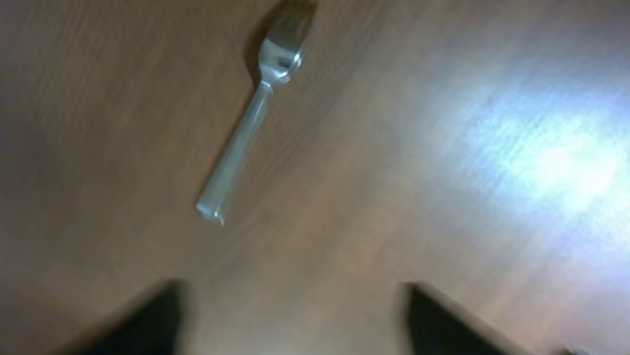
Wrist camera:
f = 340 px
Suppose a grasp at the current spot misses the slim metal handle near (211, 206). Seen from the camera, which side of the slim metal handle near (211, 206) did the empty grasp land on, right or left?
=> right
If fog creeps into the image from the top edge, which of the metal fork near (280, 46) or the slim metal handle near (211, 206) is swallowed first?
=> the metal fork
